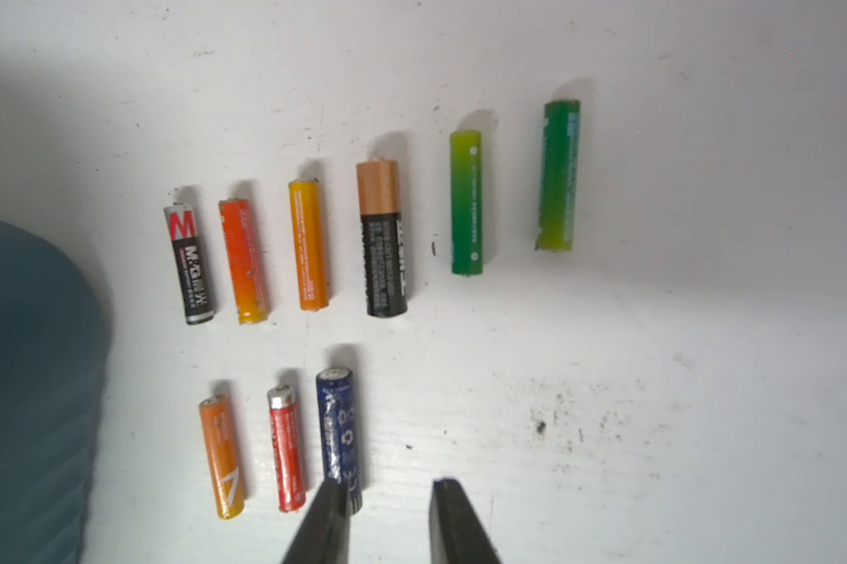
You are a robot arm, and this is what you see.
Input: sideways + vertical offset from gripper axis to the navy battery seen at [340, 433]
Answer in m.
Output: It's 0.01 m left and 0.04 m down.
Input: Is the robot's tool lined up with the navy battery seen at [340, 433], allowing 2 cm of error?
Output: no
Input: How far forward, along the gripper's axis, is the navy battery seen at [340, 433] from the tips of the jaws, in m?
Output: 0.05 m ahead.
